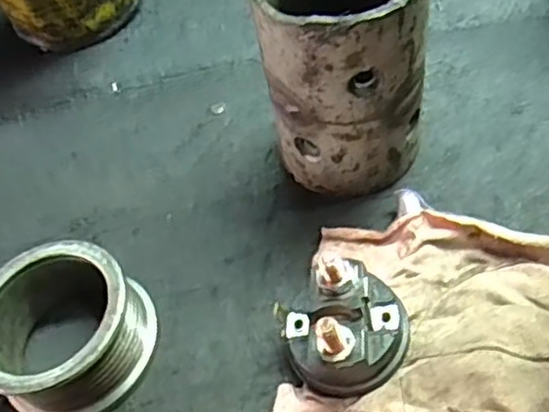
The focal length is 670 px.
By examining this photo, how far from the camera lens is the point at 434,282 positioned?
27.0 centimetres

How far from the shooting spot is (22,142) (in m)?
0.363

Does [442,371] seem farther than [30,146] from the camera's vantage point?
No

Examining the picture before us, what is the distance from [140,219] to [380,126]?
125 millimetres

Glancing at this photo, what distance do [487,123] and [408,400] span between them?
0.145 meters

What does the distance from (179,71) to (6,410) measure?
18.5cm

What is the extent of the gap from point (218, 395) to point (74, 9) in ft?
0.725

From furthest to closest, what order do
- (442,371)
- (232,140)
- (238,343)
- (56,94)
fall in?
(56,94), (232,140), (238,343), (442,371)

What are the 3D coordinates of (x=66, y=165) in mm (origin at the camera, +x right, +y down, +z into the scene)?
(-103, -21, 349)

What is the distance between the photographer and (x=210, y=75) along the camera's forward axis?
0.364 meters

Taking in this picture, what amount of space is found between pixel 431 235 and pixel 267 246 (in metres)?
0.073

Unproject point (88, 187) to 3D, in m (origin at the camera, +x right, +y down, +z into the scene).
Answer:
(-0.089, -0.009, 0.339)

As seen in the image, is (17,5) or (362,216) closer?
(362,216)

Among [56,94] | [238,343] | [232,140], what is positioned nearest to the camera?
[238,343]

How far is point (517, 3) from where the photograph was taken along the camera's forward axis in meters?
0.364

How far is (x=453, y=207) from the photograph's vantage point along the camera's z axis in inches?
11.59

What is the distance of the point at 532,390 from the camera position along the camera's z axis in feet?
0.746

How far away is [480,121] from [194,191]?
143 millimetres

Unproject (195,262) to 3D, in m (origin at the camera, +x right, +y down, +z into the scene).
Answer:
(-0.034, 0.025, 0.305)

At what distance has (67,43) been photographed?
38.7 centimetres

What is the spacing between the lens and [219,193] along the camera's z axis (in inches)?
12.70

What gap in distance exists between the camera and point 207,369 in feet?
0.907

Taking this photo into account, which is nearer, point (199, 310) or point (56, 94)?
point (199, 310)
